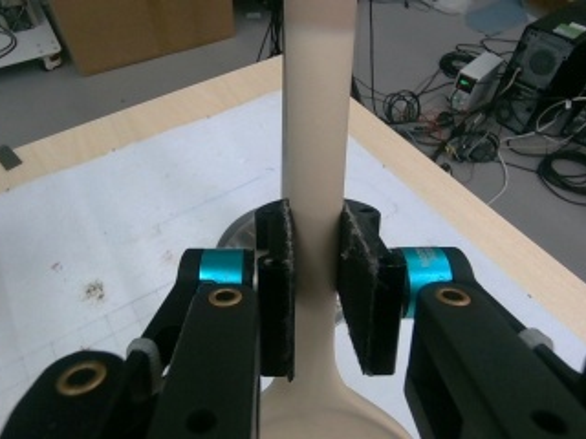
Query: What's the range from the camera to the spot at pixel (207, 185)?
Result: roughly 0.443 meters
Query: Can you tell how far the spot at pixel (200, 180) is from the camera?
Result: roughly 0.447 meters
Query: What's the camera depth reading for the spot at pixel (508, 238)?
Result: roughly 0.418 meters
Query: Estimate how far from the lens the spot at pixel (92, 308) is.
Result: roughly 0.344 meters
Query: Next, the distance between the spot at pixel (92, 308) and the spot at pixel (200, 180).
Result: roughly 0.177 meters
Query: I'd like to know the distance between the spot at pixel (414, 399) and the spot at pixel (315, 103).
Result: roughly 0.066 meters
